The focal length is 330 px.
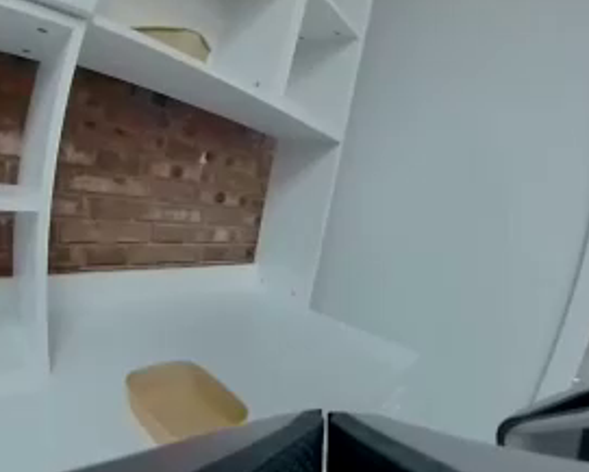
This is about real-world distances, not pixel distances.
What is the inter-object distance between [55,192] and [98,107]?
217 millimetres

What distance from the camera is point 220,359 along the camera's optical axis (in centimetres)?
59.9

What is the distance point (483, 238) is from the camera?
38.69 inches

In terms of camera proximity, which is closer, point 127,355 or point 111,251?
point 127,355

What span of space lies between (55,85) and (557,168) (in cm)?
124.7

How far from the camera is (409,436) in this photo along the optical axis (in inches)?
3.16

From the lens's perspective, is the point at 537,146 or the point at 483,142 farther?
the point at 483,142

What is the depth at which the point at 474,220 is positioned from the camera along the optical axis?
1003 millimetres

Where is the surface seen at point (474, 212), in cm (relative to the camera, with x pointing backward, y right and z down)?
(-100.2, 60.2, -8.4)

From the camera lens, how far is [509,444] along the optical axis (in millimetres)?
145

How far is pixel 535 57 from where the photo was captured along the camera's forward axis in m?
0.874

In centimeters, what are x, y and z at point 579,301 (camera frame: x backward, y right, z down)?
(-78.9, 87.4, 19.7)

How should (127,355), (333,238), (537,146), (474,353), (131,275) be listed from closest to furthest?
(127,355) → (131,275) → (537,146) → (474,353) → (333,238)

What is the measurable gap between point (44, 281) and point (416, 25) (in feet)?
4.670

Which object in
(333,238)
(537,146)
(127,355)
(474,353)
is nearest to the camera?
(127,355)

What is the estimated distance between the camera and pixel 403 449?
72 mm

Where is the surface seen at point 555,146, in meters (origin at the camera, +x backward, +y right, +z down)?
(-0.850, 0.826, -0.296)

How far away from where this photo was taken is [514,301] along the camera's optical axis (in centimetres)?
91.6

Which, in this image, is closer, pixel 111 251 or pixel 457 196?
pixel 111 251

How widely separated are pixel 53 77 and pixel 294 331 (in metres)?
0.717

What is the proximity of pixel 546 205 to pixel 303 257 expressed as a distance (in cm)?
79.7

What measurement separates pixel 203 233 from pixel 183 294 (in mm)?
220

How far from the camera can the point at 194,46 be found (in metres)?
0.556
